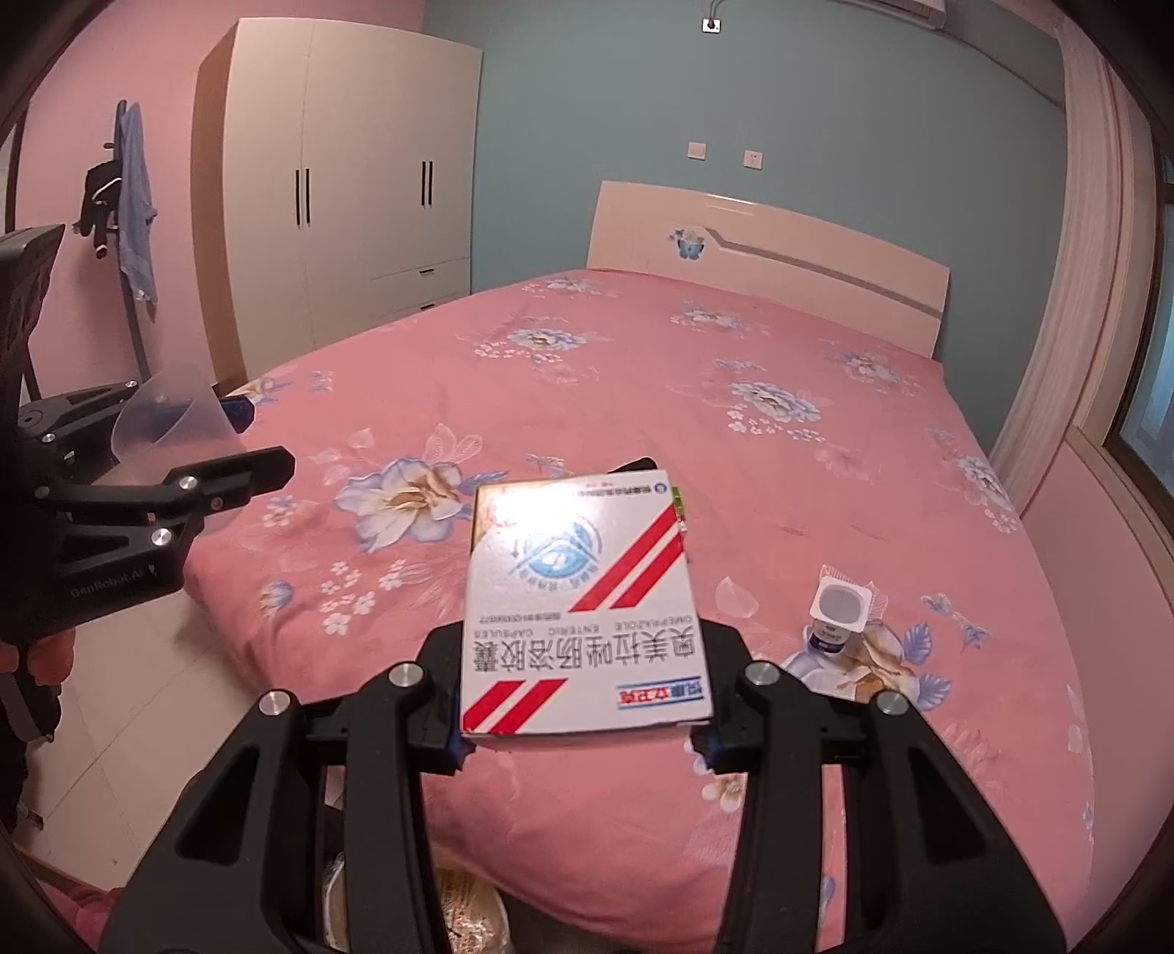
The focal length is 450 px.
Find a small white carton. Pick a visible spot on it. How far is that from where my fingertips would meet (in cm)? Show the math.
Where the fingertips would meet: at (585, 605), depth ≈ 12.9 cm
Small white carton: at (580, 617), depth ≈ 7.5 cm
Ahead = object depth - fingertip depth = 7.5 - 12.9 = -5.4 cm
Right of the fingertips ≈ -0.1 cm
Down from the fingertips ≈ -1.3 cm
Distance = √(ahead² + right² + down²) = √((-5.4)² + (-0.1)² + (-1.3)²) = 5.6 cm
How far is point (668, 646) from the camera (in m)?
0.07
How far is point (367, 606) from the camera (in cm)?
41.5
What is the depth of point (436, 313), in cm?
127.4
